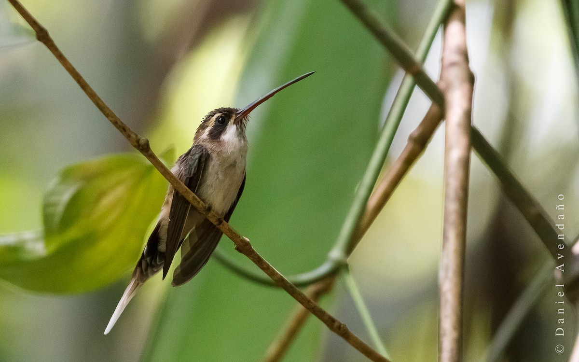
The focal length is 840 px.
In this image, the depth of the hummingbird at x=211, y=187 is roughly 357 mm.
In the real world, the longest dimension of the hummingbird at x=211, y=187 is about 140 mm.
